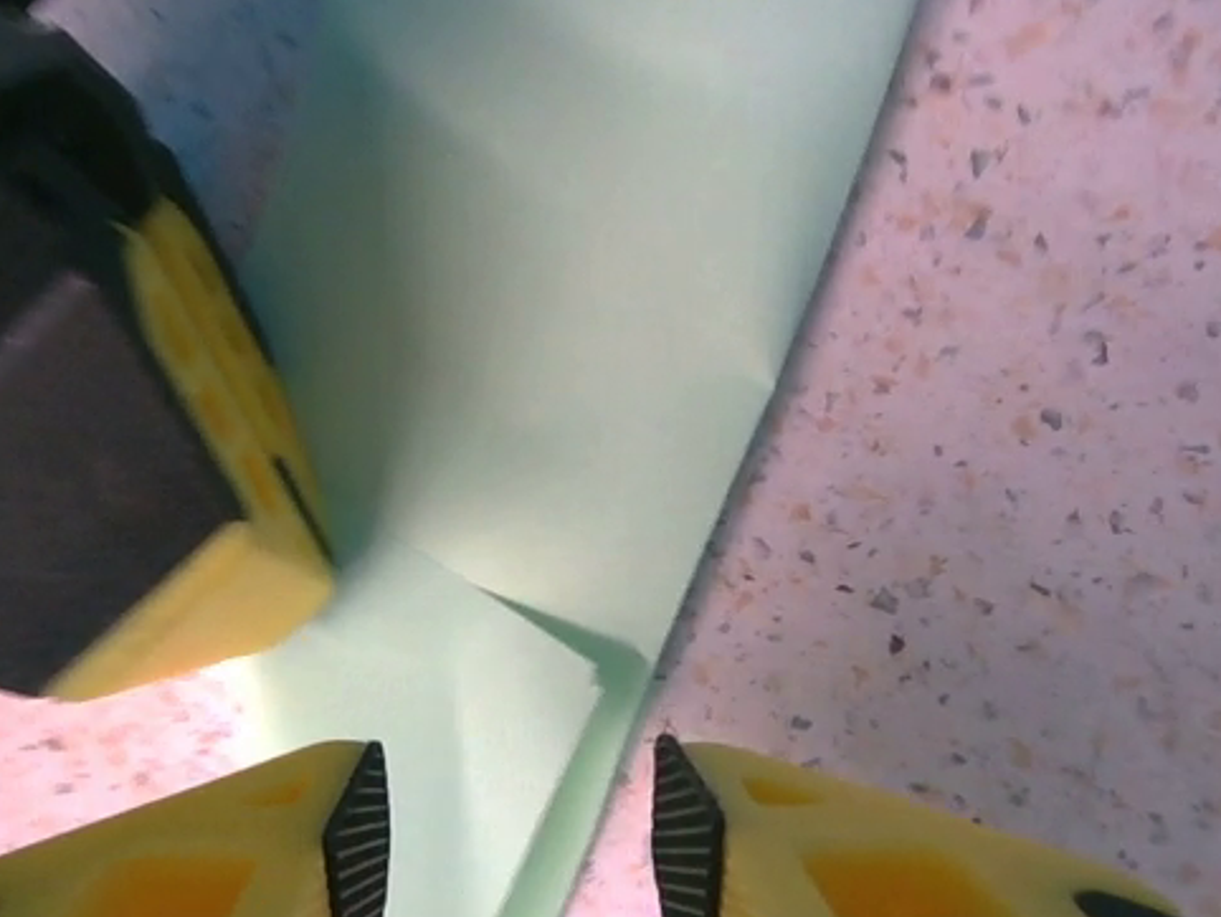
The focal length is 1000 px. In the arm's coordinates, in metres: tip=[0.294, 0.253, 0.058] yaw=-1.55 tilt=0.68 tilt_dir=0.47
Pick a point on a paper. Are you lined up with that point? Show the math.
Paper: at (586, 120)
Where the gripper would land if lowered straight down: (643, 715)
Error right in the picture ≈ -0.006 m
Error up in the picture ≈ 0.089 m
Picture right, in the arm's axes = (cos(yaw), sin(yaw)) = (cos(-1.55), sin(-1.55)) = (0.021, -1.000)
Picture up, in the arm's axes = (-sin(yaw), cos(yaw)) = (1.000, 0.021)
Move = error right · picture right + error up · picture up = -0.006 · (0.021, -1.000) + 0.089 · (1.000, 0.021) = (0.089, 0.008) m
Goal = tip + move = (0.294, 0.253) + (0.089, 0.008) = (0.383, 0.261) m
Distance to move = √(0.089² + 0.008²) = 0.089 m
Lined up (within 0.02 m)? 0.089 ≥ 0.02, so no
